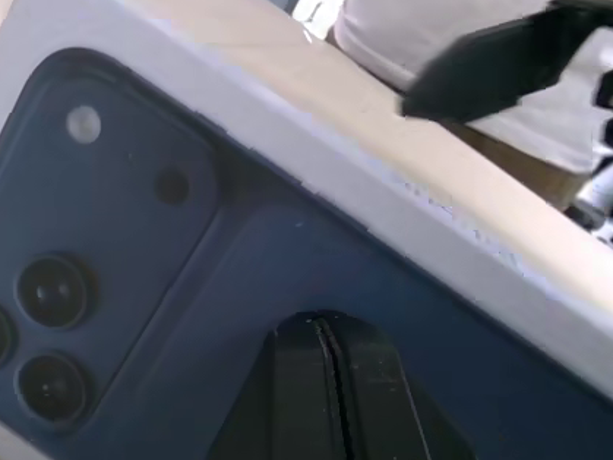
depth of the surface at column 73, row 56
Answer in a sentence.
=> The depth of the surface at column 73, row 56 is 99mm.
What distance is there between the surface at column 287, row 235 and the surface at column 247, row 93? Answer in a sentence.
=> The estimated distance from the surface at column 247, row 93 to the surface at column 287, row 235 is 25mm.
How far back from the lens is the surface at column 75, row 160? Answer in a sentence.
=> Relative to the camera, the surface at column 75, row 160 sits at a depth of 101mm.
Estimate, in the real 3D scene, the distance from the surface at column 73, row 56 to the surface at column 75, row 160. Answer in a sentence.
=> Between the surface at column 73, row 56 and the surface at column 75, row 160, the distance is 18mm.
